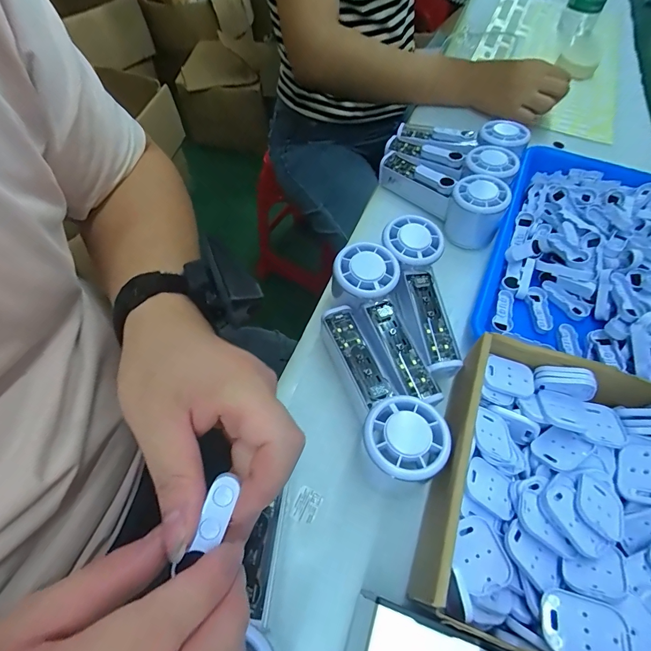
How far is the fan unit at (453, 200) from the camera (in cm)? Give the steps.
Opposite edges: (380, 168), (510, 202)
True size ≈ 15.1 cm
Size in the image = √((510 − 380)² + (202 − 168)²) = 134 px
Focal length ≈ 370 px
Distance = focal length × true size / size in the image = 370 × 15.1 / 134 = 41.7 cm
